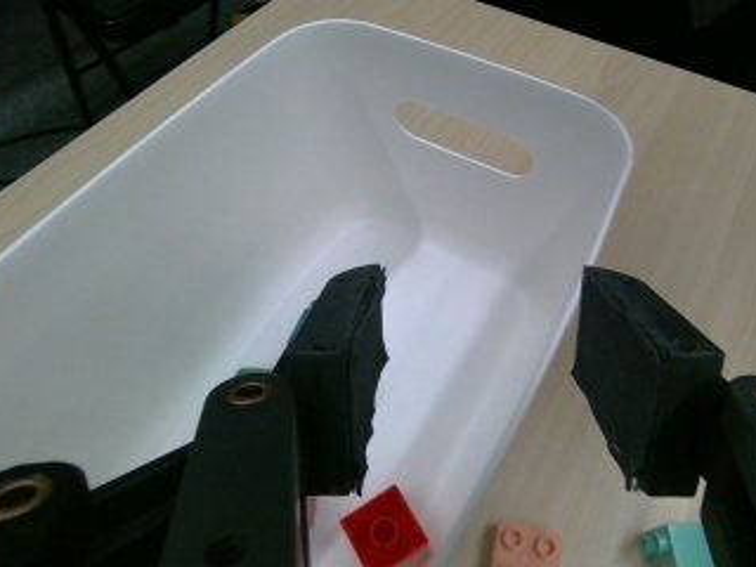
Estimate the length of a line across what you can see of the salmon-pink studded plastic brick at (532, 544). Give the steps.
Real span ≈ 3.2 cm
Edge pixels: (494, 544), (561, 544)
Apparent span = 561 - 494 = 67 px
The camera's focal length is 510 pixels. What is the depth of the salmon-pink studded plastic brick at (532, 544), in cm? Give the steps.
Distance = focal length × real span / apparent span = 510 × 3.2 / 67 = 24.4 cm
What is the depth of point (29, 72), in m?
1.476
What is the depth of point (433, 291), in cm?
34.1
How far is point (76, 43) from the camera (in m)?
1.422
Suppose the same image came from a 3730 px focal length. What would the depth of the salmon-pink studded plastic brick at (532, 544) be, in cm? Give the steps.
Distance = focal length × real span / apparent span = 3730 × 3.2 / 67 = 178.1 cm
